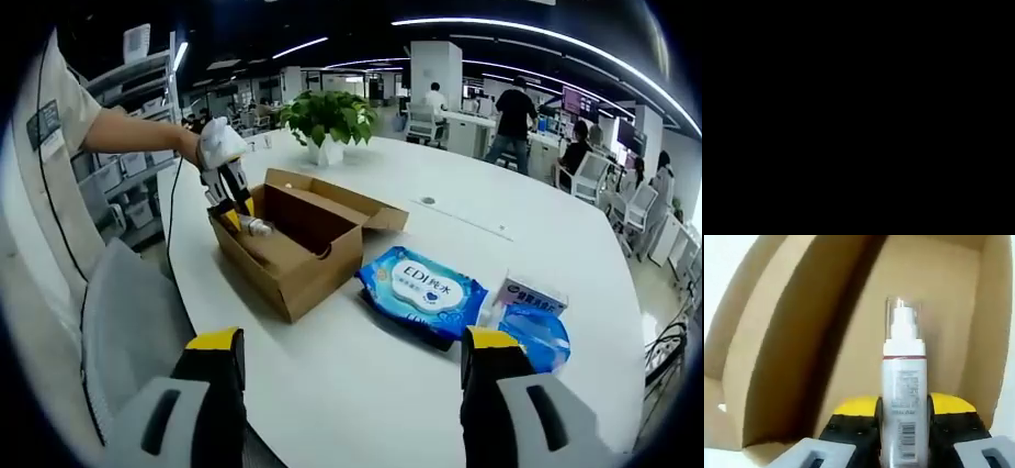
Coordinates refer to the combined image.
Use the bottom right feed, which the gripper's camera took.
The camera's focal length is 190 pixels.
how far is the spot at (808, 435) from the white pump bottle at pixel (904, 385) in real life
In cm, please.
=> 13.9 centimetres
Looking at this photo, what's the depth of the spot at (828, 384) (cm)?
=> 19.7 centimetres
By what amount is the spot at (806, 382) deeper than the white pump bottle at pixel (904, 385) (cm)?
=> 7.6 centimetres
